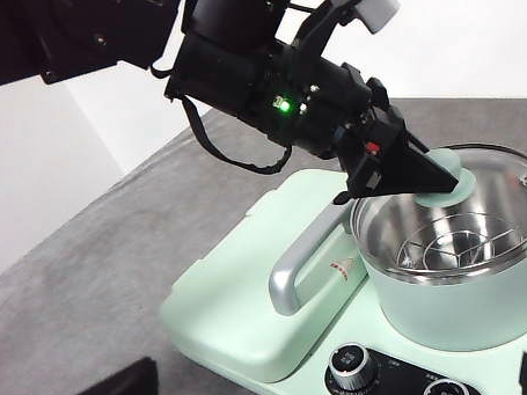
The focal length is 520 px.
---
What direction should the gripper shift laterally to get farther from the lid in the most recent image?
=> Left
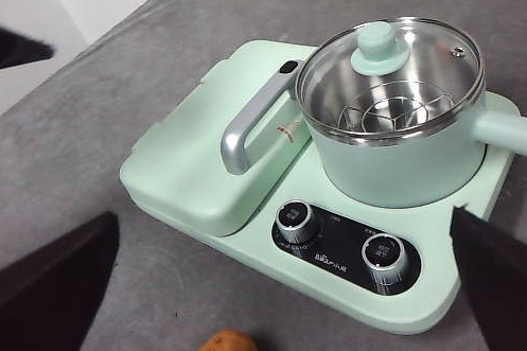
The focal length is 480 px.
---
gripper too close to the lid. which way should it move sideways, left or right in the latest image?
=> Left
